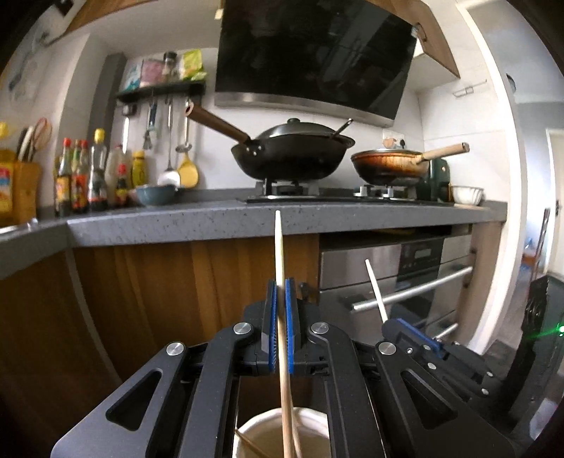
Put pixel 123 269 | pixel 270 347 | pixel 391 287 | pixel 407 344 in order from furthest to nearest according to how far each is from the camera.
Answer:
pixel 391 287
pixel 123 269
pixel 407 344
pixel 270 347

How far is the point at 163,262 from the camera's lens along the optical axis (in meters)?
0.310

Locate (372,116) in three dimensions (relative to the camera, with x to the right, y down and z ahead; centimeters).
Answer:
(45.3, -58.1, 90.7)

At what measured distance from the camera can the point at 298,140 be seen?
491mm

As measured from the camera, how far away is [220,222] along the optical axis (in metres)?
0.298

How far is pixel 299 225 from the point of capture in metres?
0.329

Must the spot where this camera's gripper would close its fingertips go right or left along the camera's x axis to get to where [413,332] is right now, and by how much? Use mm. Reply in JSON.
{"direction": "right", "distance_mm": 105}

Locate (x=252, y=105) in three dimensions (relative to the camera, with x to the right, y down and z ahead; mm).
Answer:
(-124, -540, 799)

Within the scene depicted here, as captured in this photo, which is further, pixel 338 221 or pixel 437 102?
pixel 437 102

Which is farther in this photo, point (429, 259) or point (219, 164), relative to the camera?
point (219, 164)

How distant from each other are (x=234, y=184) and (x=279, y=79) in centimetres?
47.5

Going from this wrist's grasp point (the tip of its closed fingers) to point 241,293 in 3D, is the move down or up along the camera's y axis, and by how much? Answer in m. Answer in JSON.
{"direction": "down", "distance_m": 0.068}

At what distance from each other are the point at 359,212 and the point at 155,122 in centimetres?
83.7

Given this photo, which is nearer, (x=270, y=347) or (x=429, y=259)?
(x=270, y=347)

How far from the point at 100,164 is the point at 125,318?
471 millimetres

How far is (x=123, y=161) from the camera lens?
0.628 m

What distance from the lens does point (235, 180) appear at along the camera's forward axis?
0.854m

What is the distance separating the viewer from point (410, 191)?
722 mm

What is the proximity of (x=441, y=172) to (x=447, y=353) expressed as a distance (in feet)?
3.689

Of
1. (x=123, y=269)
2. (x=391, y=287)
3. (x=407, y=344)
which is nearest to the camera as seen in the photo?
(x=407, y=344)

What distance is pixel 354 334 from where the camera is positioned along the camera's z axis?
441 millimetres

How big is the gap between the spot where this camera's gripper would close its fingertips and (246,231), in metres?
0.190

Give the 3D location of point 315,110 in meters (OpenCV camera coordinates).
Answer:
(0.151, -0.554, 0.863)

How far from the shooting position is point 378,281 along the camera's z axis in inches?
16.91

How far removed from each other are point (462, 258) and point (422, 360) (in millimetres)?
661

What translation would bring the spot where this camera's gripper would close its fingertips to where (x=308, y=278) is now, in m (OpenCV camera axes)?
(0.048, 0.047, 0.251)

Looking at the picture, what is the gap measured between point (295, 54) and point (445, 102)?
3.088 feet
